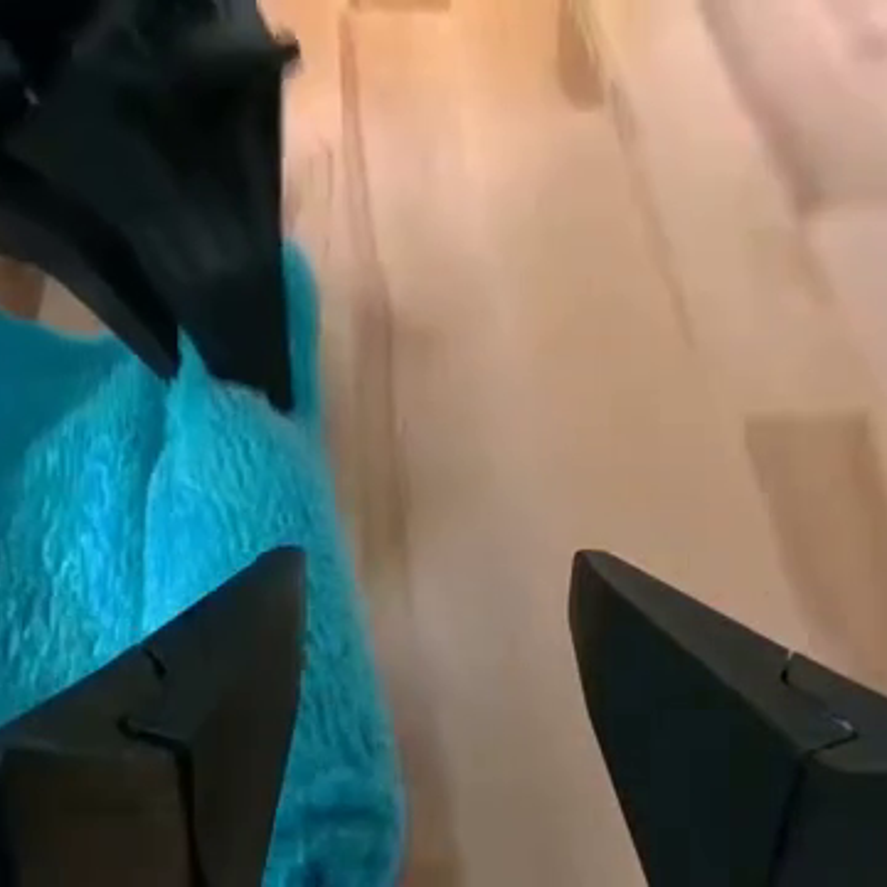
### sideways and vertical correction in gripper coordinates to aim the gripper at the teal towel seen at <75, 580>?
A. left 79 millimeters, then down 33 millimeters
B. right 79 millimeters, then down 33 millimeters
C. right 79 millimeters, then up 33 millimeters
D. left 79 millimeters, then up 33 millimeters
A

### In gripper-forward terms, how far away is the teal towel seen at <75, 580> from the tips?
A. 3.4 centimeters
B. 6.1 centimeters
B

